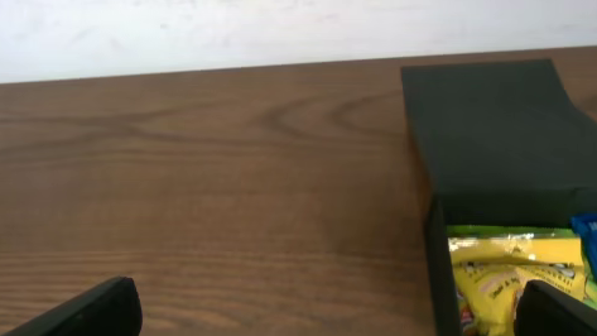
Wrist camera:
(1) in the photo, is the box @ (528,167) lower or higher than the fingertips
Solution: In the photo, the box @ (528,167) appears higher than the fingertips.
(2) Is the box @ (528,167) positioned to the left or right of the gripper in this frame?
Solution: To reach the box @ (528,167), the hand has to go right.
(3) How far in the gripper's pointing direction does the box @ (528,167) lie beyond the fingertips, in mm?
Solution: Depth-wise, along the approach, the box @ (528,167) lies in front of the fingers by 263 mm.
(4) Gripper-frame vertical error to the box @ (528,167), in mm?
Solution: The up/down offset of the box @ (528,167) from the tool axis, in the gripper's frame, is 103 mm down.
